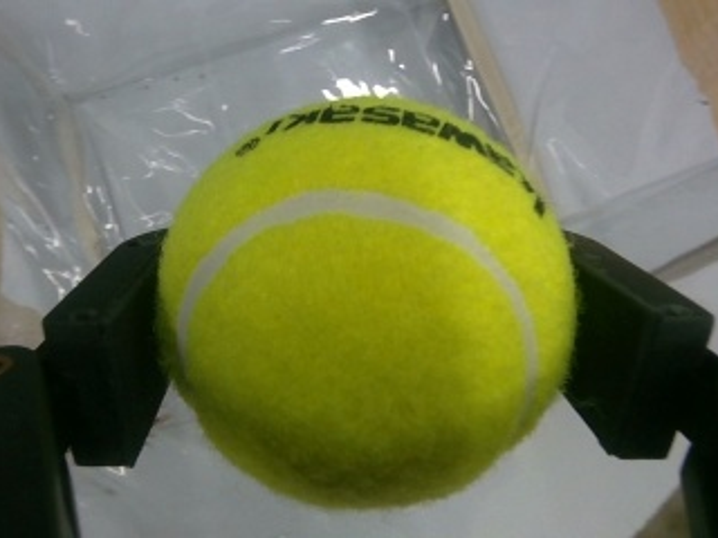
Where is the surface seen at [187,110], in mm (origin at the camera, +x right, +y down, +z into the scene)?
(-101, -93, 278)

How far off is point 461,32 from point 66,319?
27.9cm

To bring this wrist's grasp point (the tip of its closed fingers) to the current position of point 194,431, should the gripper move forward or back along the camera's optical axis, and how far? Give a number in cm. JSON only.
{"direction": "forward", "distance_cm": 14.2}

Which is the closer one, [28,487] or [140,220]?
[28,487]

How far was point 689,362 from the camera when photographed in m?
0.075

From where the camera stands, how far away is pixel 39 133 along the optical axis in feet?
0.896

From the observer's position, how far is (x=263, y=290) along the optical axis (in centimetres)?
6.4

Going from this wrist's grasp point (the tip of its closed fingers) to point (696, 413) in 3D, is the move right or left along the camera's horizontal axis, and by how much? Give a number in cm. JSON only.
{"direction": "right", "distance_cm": 5.0}

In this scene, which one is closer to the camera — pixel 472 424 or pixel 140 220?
pixel 472 424

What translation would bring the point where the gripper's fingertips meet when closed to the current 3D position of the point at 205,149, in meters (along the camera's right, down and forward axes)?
(-0.088, -0.076, 0.162)

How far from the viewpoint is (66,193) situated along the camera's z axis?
268 mm

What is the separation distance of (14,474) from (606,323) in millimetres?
84

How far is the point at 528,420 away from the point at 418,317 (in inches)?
0.98

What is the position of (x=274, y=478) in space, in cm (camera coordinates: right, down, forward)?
(-1.3, 3.1, 7.2)

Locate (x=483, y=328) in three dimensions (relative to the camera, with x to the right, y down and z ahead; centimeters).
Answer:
(1.6, 0.8, 6.6)

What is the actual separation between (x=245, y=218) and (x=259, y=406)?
26 millimetres

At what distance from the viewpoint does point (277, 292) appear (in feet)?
0.210

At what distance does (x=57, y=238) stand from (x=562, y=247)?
276 mm

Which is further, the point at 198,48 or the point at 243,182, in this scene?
the point at 198,48

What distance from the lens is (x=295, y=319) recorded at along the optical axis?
0.063 metres

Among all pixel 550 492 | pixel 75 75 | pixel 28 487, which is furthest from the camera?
pixel 75 75

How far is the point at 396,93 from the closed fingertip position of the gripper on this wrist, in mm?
202

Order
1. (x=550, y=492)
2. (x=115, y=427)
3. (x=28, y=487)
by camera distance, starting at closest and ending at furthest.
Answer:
1. (x=28, y=487)
2. (x=115, y=427)
3. (x=550, y=492)

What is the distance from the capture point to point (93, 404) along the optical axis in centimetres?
6.9

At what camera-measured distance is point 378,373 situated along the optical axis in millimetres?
64

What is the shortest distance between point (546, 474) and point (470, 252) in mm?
235

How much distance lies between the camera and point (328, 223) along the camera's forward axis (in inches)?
2.56
